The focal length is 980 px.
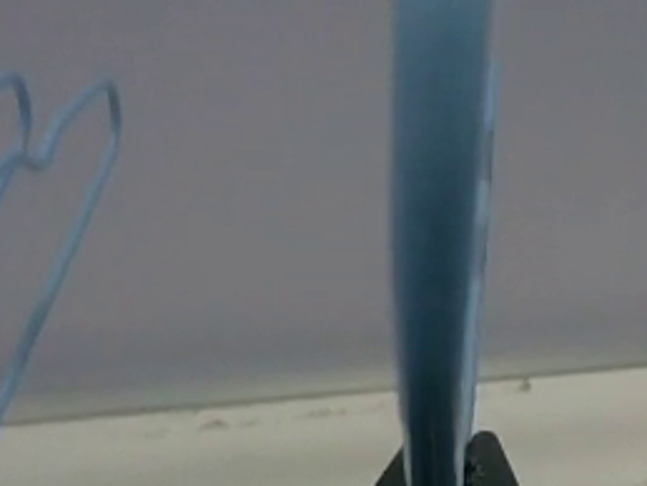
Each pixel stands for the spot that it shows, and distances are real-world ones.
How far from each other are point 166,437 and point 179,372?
0.056m

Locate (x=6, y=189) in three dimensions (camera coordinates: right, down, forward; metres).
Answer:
(-0.180, -0.029, 0.611)

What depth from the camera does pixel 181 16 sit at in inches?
21.68

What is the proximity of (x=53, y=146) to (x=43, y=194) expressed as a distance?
0.037 metres

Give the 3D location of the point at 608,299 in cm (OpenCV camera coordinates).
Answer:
(22.1, 4.3, 74.1)

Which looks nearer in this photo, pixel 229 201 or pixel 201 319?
pixel 229 201

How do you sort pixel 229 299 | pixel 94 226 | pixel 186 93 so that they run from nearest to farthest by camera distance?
1. pixel 186 93
2. pixel 94 226
3. pixel 229 299

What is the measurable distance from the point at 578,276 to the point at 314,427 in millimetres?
225

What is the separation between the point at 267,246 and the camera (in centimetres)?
66.2

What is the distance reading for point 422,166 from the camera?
0.066 m

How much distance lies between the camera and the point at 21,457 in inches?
26.28

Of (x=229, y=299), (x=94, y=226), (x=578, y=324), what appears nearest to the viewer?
(x=94, y=226)

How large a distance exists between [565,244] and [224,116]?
0.262 m

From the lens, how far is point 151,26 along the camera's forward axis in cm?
55.2

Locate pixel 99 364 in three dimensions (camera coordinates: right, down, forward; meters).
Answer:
(-0.153, 0.086, 0.712)

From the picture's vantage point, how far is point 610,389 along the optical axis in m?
0.727

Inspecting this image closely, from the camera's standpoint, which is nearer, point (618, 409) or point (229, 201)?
point (229, 201)

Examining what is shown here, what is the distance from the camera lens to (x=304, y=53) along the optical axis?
57.3cm

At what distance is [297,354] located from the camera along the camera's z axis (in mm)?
730

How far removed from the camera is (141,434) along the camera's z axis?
68.4cm

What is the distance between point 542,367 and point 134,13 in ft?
1.291

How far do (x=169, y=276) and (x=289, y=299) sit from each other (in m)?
0.082
